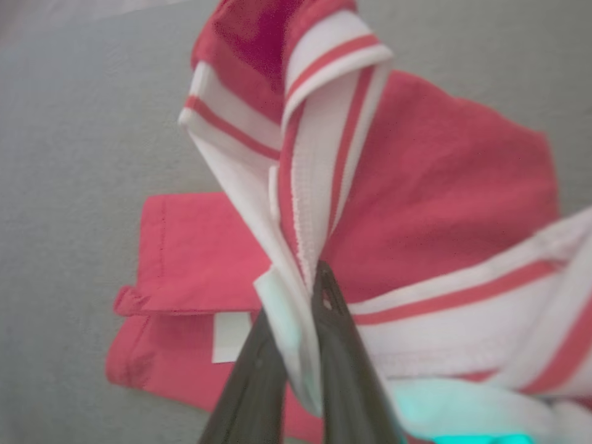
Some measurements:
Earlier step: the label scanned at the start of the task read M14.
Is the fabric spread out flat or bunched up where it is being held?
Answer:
It is bunched up where it is being held.
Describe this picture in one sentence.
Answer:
A dark gripper is holding up part of a red fabric item with white and red striped bands above a plain grey surface.
As seen in the photo, which lies farther from the camera: the surface at (469,81) or the surface at (557,139)?
Answer:
the surface at (469,81)
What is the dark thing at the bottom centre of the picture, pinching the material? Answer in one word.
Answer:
Gripper
How far away does the surface at (186,163) sit from the point where this was shot?
Answer:
about 24.9 centimeters
Compare the depth of the surface at (97,258) and the striped cloth @ (441,184). Which is farther?
Answer:
the surface at (97,258)
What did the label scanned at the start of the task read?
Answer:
The label read M14.
